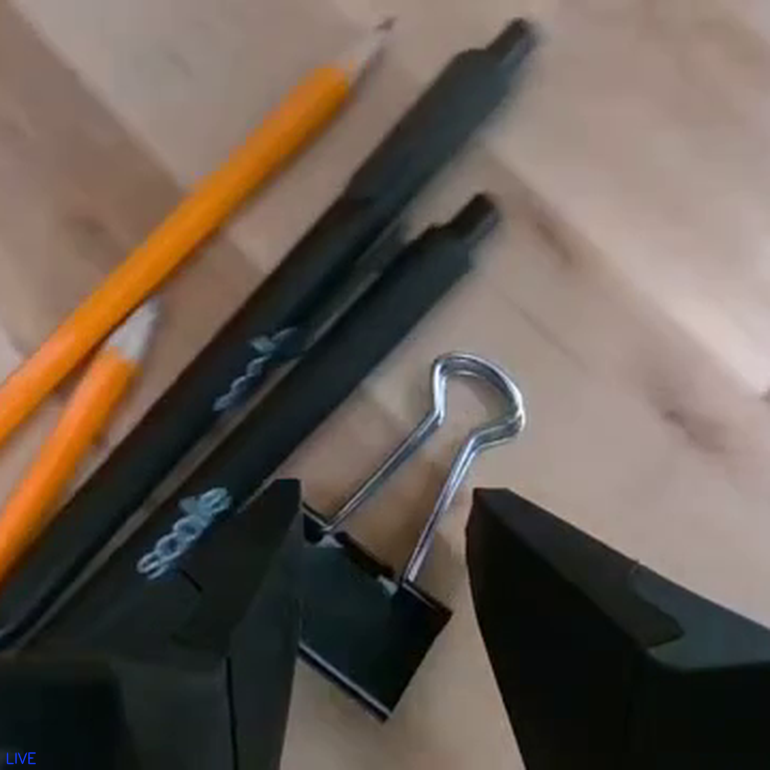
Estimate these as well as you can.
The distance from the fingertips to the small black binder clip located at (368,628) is 2.0cm.
